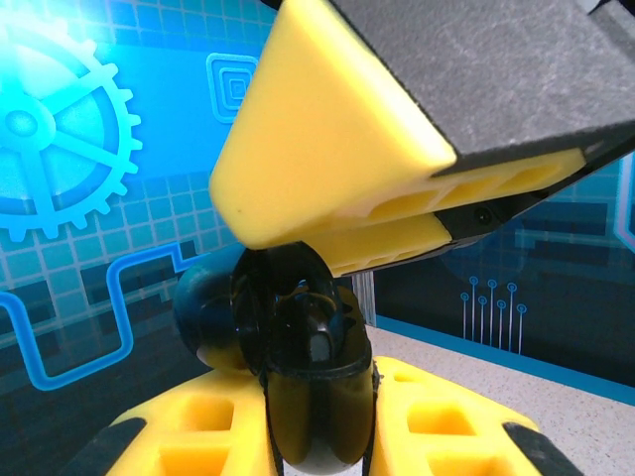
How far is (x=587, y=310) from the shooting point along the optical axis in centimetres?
64.5

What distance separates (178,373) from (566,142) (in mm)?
699

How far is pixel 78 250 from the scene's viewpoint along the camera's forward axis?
0.529m

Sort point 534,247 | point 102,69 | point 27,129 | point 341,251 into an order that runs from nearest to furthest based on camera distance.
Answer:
point 341,251 < point 27,129 < point 102,69 < point 534,247

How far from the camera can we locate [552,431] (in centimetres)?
54.2

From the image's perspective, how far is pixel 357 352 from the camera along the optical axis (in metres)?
0.073

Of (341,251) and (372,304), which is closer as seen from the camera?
(341,251)

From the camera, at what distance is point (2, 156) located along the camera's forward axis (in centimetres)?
46.3

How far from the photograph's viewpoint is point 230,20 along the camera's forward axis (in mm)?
663

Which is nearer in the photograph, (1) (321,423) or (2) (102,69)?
(1) (321,423)

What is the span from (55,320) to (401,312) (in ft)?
2.278

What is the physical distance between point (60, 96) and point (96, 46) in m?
0.089

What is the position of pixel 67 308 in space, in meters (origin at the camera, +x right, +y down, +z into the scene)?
(-0.343, 0.098, 0.526)

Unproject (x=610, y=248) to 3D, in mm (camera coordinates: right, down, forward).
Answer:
(462, 17, 602)

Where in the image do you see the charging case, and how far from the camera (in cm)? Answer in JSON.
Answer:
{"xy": [308, 397], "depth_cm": 6.8}

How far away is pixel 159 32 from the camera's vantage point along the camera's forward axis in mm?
580

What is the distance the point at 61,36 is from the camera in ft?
1.619

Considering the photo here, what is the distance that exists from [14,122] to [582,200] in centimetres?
81.3
